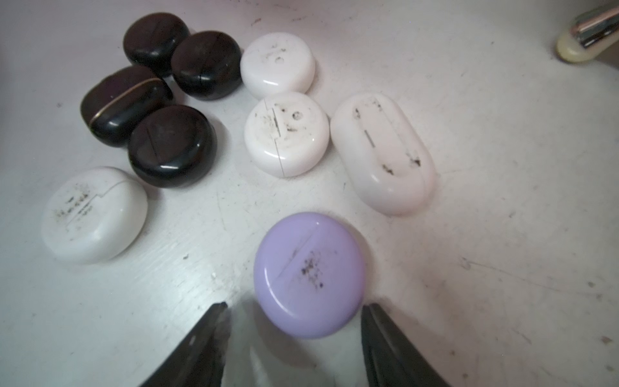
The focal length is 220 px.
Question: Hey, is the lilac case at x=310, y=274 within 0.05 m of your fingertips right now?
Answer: Yes.

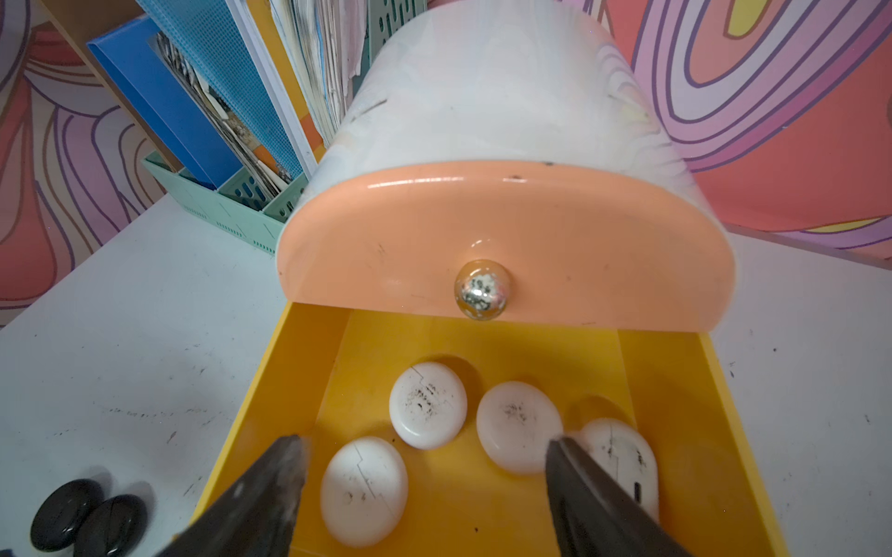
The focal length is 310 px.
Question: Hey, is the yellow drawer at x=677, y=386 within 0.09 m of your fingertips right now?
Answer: No.

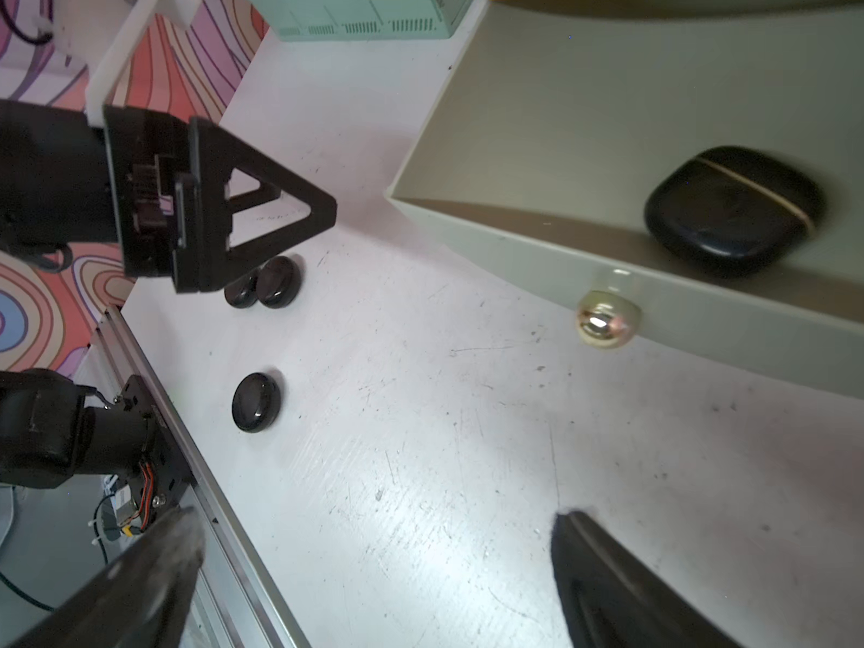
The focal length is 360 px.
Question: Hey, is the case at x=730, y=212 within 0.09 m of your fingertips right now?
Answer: No.

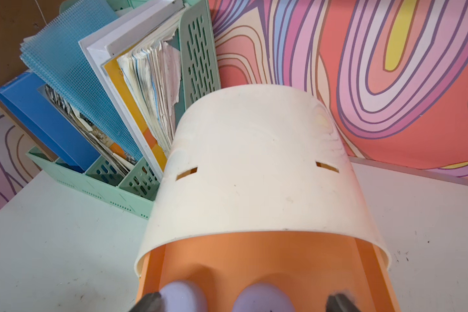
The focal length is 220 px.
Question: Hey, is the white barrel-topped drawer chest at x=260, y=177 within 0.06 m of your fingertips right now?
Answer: No.

